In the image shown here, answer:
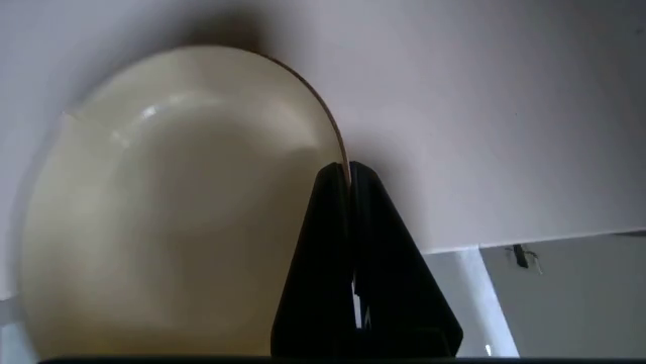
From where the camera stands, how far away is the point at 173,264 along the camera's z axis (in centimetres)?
18.1

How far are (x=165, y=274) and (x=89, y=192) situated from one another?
0.061 m

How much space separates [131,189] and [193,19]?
0.361 ft

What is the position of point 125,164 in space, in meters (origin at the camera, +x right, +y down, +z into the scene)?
(-0.112, -0.010, 0.187)

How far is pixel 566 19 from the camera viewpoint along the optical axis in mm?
168

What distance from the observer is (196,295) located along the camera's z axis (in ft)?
0.580

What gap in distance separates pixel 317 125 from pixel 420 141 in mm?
55

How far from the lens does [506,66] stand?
17.0 cm

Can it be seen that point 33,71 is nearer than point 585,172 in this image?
No

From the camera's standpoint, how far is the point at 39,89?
21.3 cm

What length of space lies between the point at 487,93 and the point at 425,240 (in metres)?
0.082

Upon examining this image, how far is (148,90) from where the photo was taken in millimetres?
175

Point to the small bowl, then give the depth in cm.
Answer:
(172, 192), 18.5 cm

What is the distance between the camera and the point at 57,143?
17.1 cm

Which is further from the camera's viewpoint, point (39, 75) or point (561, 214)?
point (39, 75)

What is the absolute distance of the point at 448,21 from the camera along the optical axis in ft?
0.586

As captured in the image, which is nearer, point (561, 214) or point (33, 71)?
point (561, 214)

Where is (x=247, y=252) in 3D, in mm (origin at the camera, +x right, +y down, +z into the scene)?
(-40, 38, 177)
